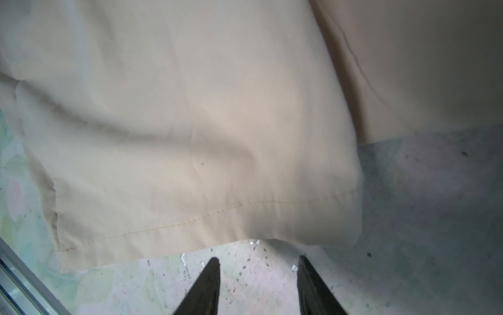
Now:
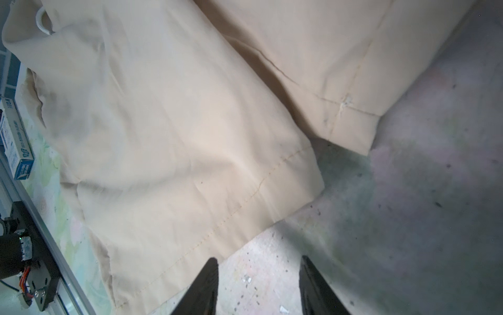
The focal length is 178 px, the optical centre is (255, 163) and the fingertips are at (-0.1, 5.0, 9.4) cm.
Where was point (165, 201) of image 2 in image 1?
[148, 162]
